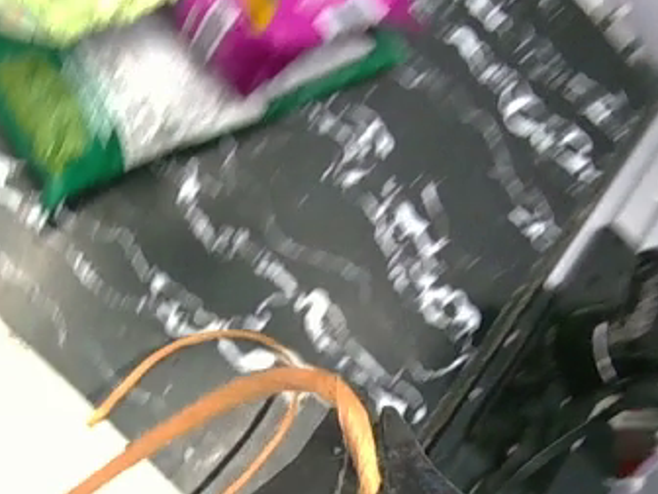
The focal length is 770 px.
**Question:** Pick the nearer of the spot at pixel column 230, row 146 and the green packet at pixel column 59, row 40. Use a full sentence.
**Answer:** Between the spot at pixel column 230, row 146 and the green packet at pixel column 59, row 40, the one closer to the camera is the green packet at pixel column 59, row 40.

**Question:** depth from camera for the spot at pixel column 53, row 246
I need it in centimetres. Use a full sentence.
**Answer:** Relative to the camera, the spot at pixel column 53, row 246 sits at a depth of 40.3 cm.

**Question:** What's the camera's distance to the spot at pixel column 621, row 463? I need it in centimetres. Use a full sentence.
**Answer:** The spot at pixel column 621, row 463 has a depth from the camera of 51.2 cm.

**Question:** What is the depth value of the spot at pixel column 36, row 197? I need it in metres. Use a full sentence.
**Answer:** The estimated depth of the spot at pixel column 36, row 197 from the camera is 0.405 m.

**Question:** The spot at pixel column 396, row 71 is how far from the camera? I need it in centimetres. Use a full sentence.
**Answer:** Looking through the camera, the spot at pixel column 396, row 71 is about 50.8 cm away.

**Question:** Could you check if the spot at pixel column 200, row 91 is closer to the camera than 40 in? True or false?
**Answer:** True

